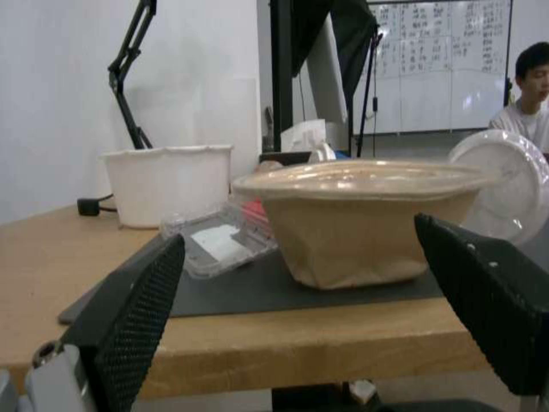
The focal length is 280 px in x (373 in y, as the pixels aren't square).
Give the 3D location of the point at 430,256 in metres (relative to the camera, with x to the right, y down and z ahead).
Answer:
(0.061, 0.014, 0.111)

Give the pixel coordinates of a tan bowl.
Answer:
(366, 221)

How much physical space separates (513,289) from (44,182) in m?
1.009

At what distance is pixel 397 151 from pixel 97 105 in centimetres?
285.7

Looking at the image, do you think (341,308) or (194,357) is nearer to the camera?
(194,357)

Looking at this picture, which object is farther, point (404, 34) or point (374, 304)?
point (404, 34)

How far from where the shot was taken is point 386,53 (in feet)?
8.318

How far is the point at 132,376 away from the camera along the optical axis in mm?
81

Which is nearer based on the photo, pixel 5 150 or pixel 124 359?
pixel 124 359

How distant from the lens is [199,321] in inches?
7.32

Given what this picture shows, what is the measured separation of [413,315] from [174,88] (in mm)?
756

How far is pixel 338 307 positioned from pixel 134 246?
0.302 metres

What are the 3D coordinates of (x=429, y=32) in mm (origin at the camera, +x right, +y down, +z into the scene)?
(1392, -1209, 2527)

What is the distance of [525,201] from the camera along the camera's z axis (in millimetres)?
239

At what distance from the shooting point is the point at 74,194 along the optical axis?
0.791m

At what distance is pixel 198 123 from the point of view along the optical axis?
2.540ft

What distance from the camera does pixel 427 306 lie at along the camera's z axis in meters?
0.188

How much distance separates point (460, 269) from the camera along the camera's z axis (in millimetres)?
93
